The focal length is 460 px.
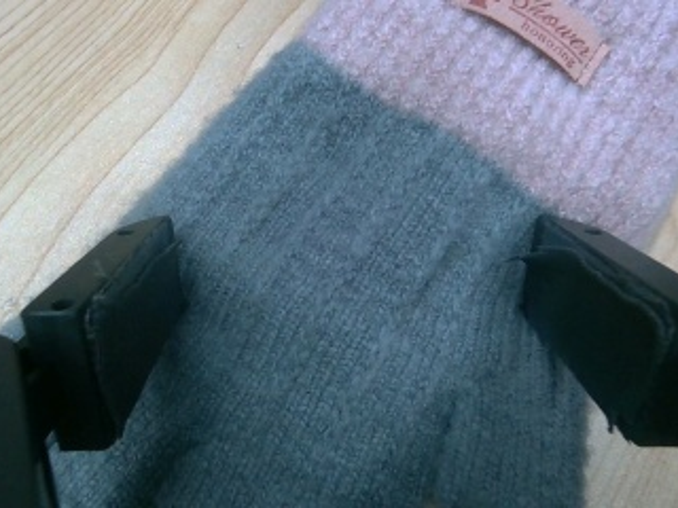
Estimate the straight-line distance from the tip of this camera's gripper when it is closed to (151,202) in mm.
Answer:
47

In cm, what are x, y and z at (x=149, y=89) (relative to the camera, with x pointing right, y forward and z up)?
(-5.3, 12.7, 4.6)

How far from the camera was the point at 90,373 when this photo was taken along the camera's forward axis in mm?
62

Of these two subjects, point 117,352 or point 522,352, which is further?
point 522,352

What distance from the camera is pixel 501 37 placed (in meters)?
0.101

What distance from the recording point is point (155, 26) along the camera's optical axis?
0.135 meters

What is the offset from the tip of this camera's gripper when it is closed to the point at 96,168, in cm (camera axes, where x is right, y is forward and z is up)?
(-6.5, 1.1, 1.8)

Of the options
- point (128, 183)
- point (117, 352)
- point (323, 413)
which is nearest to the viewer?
point (117, 352)

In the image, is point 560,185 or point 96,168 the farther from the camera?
point 96,168

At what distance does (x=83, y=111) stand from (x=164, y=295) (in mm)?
72

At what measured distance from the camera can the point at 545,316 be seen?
3.49 inches

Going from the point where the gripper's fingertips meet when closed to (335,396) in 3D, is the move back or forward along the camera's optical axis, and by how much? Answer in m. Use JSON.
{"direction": "back", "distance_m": 0.019}

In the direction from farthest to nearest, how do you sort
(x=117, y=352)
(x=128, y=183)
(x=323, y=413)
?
(x=128, y=183), (x=323, y=413), (x=117, y=352)

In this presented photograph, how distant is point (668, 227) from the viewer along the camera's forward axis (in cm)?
12.1

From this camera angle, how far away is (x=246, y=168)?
102 mm

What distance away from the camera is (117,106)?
125mm

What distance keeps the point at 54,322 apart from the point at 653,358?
0.081 meters

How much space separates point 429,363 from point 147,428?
0.057m

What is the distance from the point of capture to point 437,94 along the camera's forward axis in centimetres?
9.7

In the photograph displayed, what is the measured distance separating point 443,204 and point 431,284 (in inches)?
0.66

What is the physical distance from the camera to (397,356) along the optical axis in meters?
0.091

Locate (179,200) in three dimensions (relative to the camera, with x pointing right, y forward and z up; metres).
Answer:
(-0.036, 0.102, 0.012)

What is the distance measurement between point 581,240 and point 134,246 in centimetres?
7.7

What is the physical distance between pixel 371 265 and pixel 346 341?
0.053ft

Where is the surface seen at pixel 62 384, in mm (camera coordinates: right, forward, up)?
(-38, 62, -18)

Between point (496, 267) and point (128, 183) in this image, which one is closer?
point (496, 267)

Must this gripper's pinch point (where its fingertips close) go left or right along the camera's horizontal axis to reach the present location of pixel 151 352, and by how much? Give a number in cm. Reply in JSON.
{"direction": "left", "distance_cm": 3.3}
